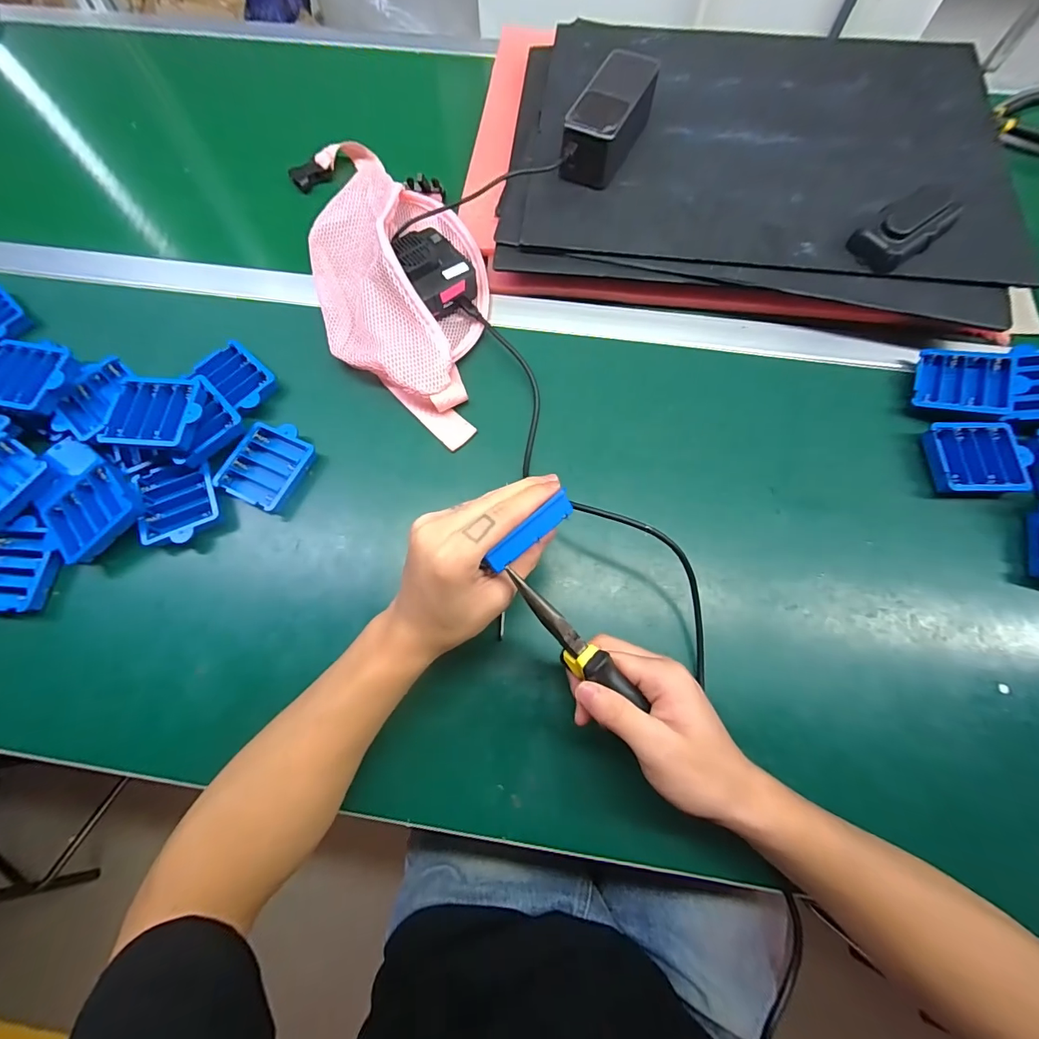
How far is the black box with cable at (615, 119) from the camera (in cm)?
46.5
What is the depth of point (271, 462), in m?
0.399
